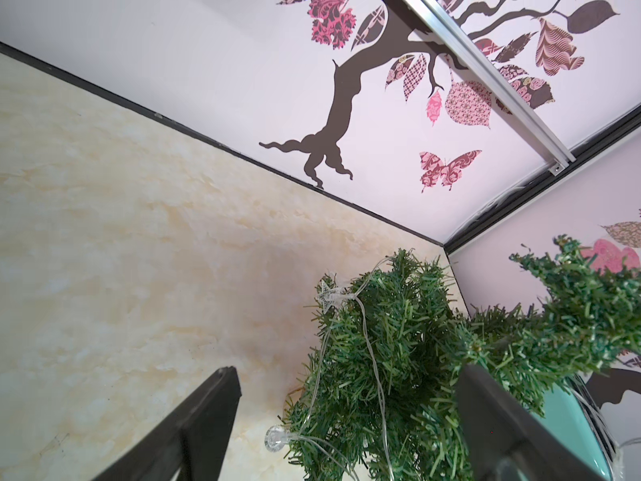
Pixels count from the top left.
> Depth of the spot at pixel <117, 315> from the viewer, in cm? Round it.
Approx. 36 centimetres
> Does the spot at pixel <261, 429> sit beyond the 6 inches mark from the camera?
Yes
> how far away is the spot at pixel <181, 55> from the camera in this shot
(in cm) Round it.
Approx. 49 centimetres
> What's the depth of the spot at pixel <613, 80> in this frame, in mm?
Approx. 541 millimetres
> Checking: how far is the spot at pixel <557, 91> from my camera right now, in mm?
Approx. 560 millimetres
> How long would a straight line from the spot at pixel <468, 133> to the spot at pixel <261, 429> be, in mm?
Approx. 727 millimetres
